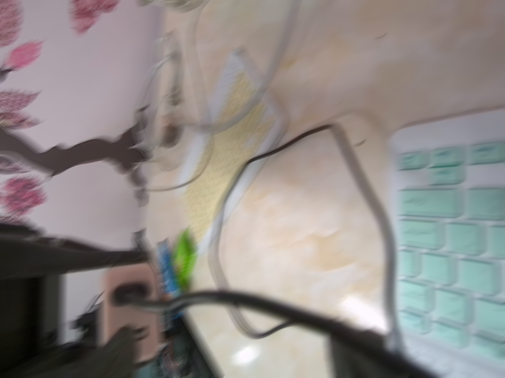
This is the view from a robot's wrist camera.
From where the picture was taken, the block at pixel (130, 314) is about 117 millimetres away.
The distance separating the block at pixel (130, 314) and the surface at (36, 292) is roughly 84 millimetres.
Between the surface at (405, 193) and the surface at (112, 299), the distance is 175 millimetres.
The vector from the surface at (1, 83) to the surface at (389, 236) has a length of 732 millimetres.
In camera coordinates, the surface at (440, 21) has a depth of 167 millimetres.
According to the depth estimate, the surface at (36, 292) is 152 millimetres from the camera.
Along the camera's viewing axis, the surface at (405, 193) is 174 millimetres out.
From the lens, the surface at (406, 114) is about 179 millimetres away.
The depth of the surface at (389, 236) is 182 millimetres.
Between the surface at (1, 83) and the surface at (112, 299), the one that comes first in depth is the surface at (112, 299).
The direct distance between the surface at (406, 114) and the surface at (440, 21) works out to 51 millimetres.
